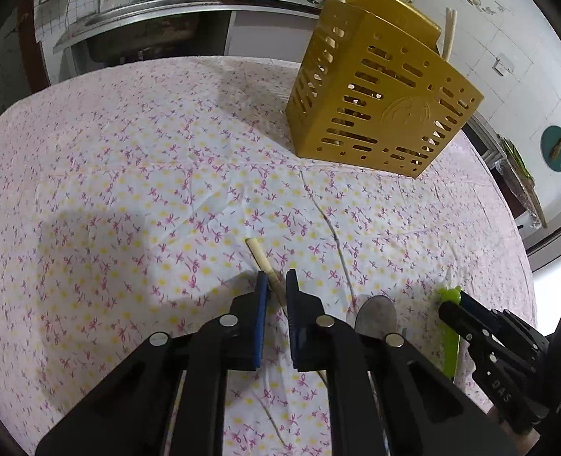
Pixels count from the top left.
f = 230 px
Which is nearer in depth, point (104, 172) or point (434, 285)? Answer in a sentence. It looks like point (104, 172) is nearer.
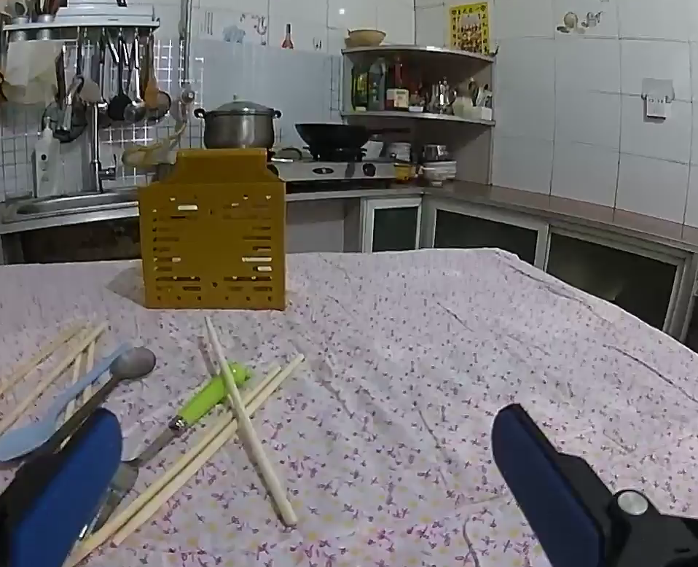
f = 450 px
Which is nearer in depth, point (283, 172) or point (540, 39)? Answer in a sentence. It looks like point (283, 172) is nearer.
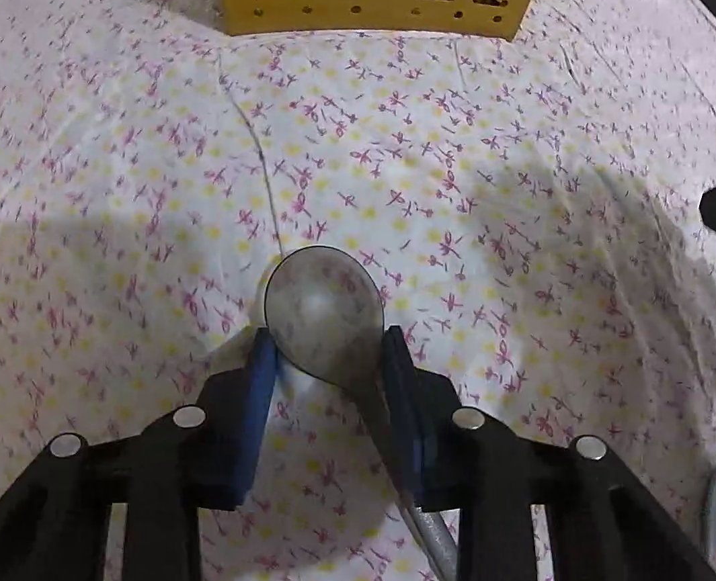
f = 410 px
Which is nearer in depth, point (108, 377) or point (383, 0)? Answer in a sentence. It looks like point (108, 377) is nearer.
